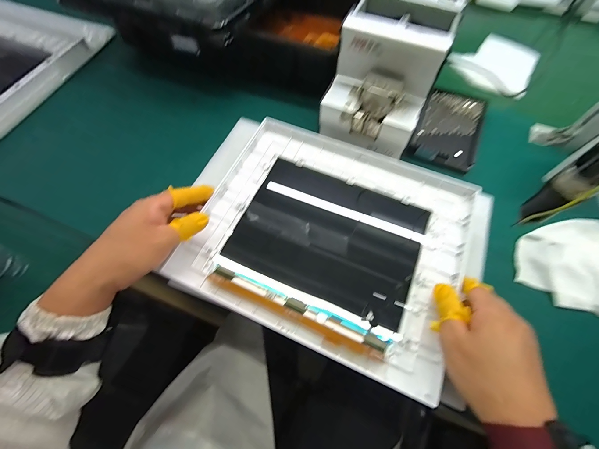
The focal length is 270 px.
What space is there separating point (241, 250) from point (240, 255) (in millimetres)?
27

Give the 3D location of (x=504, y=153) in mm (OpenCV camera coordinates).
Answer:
(324, -112, 428)

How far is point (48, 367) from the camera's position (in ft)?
0.789

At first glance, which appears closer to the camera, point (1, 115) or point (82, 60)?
point (1, 115)

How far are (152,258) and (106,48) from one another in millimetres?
507

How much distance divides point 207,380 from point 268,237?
83.1 centimetres

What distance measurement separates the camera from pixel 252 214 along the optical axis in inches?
47.86

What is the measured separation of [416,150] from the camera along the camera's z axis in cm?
39.7

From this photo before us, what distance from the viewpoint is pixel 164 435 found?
1.290ft

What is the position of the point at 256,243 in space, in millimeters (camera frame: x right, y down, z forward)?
(-197, 86, 1248)

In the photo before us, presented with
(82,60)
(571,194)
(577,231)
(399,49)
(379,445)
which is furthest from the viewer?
(82,60)

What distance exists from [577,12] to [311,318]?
858 millimetres

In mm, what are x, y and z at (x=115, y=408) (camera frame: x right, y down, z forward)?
(-513, 513, 751)

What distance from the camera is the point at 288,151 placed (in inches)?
15.31

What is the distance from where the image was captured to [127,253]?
0.249m

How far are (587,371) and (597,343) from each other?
0.114ft

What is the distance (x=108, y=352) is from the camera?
0.928ft

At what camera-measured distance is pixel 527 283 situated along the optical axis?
12.71 inches

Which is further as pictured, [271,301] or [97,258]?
[271,301]

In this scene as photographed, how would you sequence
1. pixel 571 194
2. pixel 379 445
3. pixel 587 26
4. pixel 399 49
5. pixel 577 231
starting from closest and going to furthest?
pixel 571 194 → pixel 399 49 → pixel 577 231 → pixel 379 445 → pixel 587 26

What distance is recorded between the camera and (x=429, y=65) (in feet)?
1.016

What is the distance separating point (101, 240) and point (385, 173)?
13.25 inches

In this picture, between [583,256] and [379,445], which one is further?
[379,445]
